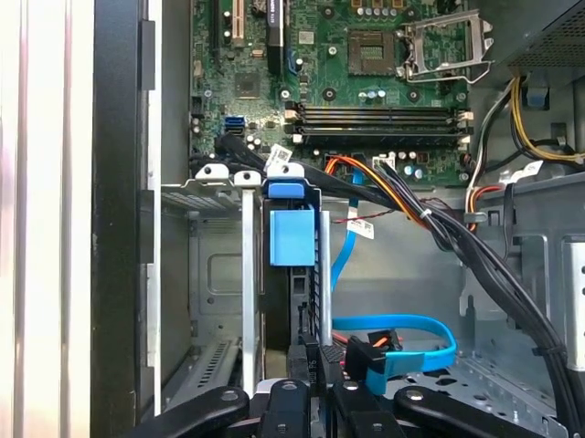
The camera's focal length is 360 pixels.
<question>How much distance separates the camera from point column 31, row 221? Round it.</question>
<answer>13 inches.</answer>
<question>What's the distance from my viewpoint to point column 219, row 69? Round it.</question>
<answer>12 inches.</answer>
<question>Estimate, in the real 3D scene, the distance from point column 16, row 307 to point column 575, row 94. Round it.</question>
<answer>21 inches.</answer>
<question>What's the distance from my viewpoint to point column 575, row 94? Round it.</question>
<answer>13 inches.</answer>
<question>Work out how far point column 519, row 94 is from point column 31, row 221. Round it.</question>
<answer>18 inches.</answer>
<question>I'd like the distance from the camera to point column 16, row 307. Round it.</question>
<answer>12 inches.</answer>
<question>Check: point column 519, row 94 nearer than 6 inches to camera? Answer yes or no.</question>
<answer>No.</answer>
